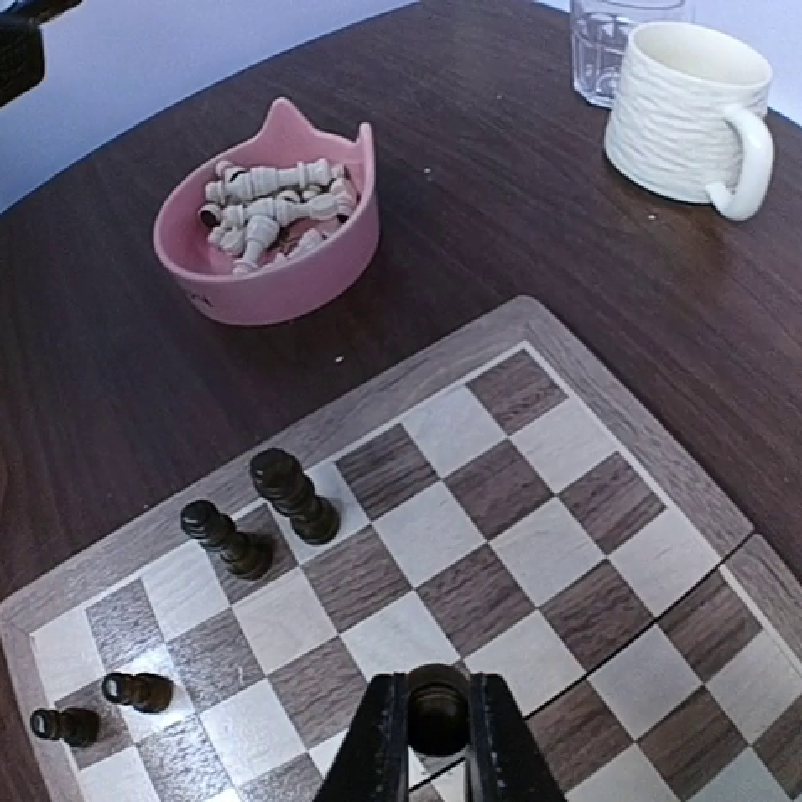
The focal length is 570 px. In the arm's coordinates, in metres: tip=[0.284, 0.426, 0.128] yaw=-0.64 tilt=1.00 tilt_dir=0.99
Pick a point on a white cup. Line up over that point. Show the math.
White cup: at (690, 138)
Going straight down, the gripper lands at: (437, 702)
Offset right in the image: about 0.143 m
Offset up in the image: about 0.269 m
Image right, in the arm's axes = (cos(yaw), sin(yaw)) = (cos(-0.64), sin(-0.64)) = (0.802, -0.597)
Image up, in the arm's axes = (-sin(yaw), cos(yaw)) = (0.597, 0.802)
Move = offset right * image right + offset up * image up = 0.143 * (0.802, -0.597) + 0.269 * (0.597, 0.802) = (0.275, 0.130) m
Target = tip + move = (0.284, 0.426) + (0.275, 0.130) = (0.559, 0.556) m
Distance to move = sqrt(0.275^2 + 0.130^2) = 0.304 m
Lined up already (within 0.02 m)? 0.304 >= 0.02, so no
